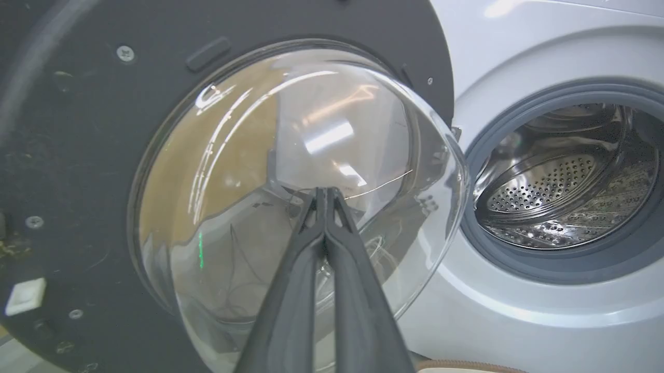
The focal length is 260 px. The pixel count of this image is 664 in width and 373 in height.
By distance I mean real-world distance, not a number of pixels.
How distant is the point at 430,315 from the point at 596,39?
1.760 ft

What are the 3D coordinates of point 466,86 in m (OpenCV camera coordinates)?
(0.198, -0.136, 0.359)

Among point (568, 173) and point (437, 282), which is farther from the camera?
point (568, 173)

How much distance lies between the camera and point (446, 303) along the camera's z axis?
499 mm

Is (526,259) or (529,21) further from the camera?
(526,259)

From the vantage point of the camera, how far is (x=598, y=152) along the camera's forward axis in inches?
23.81

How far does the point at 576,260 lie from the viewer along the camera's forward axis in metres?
0.42

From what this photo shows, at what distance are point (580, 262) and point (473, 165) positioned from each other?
0.26m

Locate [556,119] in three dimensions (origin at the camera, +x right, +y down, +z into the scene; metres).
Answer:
(0.578, -0.154, 0.613)

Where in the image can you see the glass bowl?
(291, 175)

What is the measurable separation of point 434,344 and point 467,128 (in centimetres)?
47.6

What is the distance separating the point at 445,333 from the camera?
0.53 meters

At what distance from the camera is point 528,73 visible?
34.1 centimetres

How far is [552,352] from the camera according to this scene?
453mm

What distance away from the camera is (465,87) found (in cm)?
36.0

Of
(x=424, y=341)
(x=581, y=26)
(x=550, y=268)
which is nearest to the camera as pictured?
(x=581, y=26)

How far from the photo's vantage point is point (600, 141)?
0.59m

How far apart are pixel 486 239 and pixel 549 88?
25.9 cm
